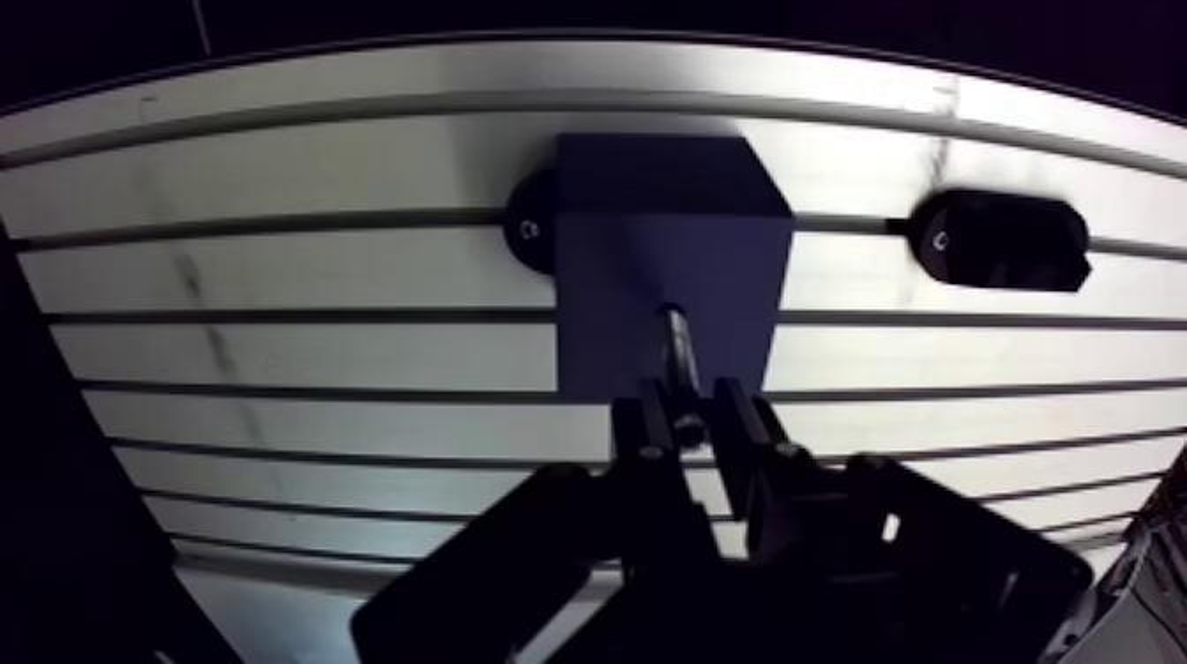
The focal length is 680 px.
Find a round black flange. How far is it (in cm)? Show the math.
Location: (529, 228)
Edge pixels: (527, 265), (530, 175)
Apparent size = √((530 - 527)² + (265 - 175)²) = 90 px
Real size ≈ 3.6 cm
Distance from the camera = focal length · real size / apparent size = 680 · 3.6 / 90 = 27.2 cm
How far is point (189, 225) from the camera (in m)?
0.284
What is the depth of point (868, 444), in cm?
35.6
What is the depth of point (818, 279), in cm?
29.2
